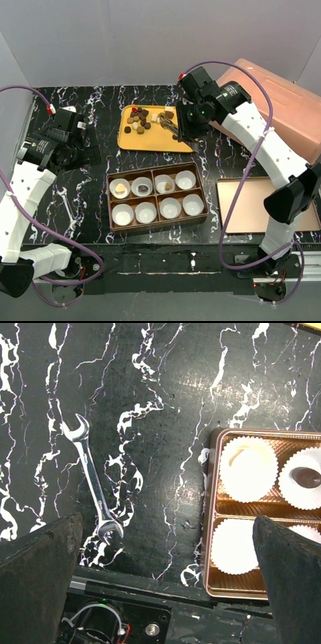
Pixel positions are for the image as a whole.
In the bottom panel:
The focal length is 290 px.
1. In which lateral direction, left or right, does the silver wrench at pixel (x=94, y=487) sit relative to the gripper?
Left
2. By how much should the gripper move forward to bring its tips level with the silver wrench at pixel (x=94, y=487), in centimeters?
15.7 cm
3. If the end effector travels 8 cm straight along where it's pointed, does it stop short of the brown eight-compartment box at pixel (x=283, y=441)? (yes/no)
Yes
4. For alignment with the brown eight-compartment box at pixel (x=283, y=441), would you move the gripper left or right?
Right
